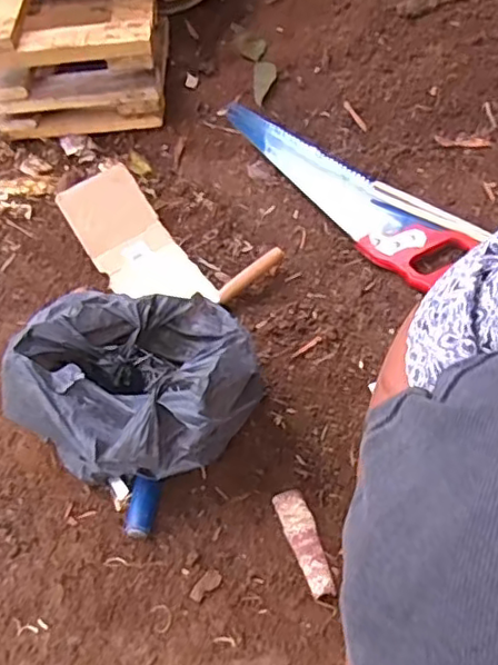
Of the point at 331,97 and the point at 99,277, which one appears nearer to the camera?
the point at 99,277

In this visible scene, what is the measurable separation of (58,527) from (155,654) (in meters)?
0.16

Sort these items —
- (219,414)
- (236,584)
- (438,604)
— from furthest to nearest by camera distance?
1. (236,584)
2. (219,414)
3. (438,604)

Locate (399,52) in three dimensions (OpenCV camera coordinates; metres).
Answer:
(0.213, -0.396, 0.922)

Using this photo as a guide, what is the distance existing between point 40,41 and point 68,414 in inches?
23.23

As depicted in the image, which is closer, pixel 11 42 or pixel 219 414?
pixel 219 414

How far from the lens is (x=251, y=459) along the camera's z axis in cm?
66.4

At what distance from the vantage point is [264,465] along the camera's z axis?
660 millimetres

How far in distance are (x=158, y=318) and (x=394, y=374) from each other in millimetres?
379

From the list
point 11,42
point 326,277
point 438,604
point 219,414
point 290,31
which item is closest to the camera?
point 438,604

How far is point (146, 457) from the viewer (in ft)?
1.81

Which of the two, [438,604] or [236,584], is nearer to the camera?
[438,604]

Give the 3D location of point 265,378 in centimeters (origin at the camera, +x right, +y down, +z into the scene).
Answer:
(1.7, 5.1, 71.6)

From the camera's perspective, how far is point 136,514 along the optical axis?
24.43 inches

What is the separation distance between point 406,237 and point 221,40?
0.55 metres

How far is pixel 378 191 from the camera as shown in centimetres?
82.0

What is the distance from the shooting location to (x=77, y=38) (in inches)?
35.36

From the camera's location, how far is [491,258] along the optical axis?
0.904 ft

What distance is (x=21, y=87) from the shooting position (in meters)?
0.92

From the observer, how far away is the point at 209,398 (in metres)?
0.52

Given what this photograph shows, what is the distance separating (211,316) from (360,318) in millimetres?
188

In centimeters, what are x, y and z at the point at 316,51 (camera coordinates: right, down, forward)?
(10.1, -42.3, 98.1)

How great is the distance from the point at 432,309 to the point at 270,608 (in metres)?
0.38
